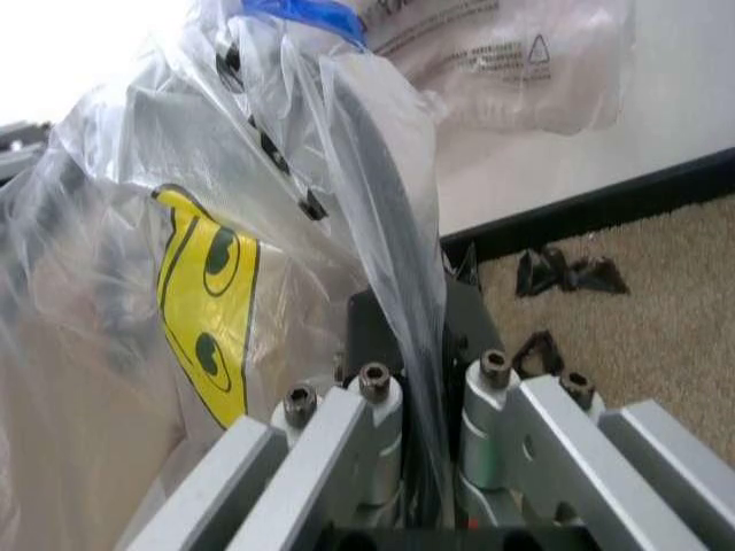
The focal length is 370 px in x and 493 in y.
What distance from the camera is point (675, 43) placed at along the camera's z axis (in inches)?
14.20

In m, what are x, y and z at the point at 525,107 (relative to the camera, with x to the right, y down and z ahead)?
(0.146, -0.116, 0.337)

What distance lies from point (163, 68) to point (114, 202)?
0.050m

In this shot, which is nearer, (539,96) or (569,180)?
(539,96)

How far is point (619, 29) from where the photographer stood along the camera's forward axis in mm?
257

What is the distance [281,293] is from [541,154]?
414mm

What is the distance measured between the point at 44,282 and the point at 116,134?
0.203ft

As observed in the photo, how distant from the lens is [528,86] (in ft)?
1.060

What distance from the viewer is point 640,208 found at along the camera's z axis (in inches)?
18.16

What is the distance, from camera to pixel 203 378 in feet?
0.525

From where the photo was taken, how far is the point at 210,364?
0.154 meters

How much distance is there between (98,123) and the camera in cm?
15.6

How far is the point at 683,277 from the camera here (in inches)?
16.39

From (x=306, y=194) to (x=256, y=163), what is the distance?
0.88 inches

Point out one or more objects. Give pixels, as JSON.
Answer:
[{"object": "bag", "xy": [391, 231]}]

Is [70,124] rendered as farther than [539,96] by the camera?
No

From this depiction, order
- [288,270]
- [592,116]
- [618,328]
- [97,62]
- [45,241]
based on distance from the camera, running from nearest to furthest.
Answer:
[288,270], [45,241], [592,116], [618,328], [97,62]

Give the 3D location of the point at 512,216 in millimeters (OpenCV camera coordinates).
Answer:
(203, -63, 511)
